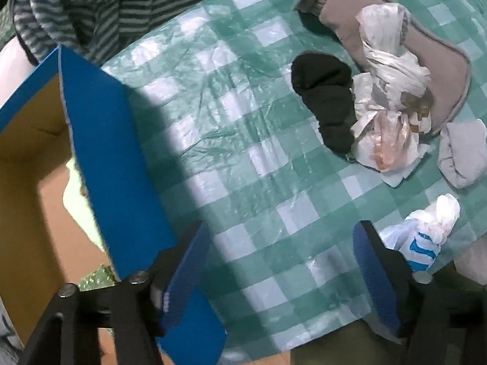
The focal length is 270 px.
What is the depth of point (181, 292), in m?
0.08
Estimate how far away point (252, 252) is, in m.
0.24
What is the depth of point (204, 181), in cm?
25.0
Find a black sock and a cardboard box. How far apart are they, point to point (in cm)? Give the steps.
Black sock: at (320, 79), depth ≈ 22.1 cm
Cardboard box: at (69, 109), depth ≈ 15.0 cm
Difference in the image plane ≈ 19.3 cm
Depth difference = 22.1 − 15.0 = 7.1 cm
Distance = √(difference in the image plane² + depth difference²) = √(19.3² + 7.1²) = 20.6 cm
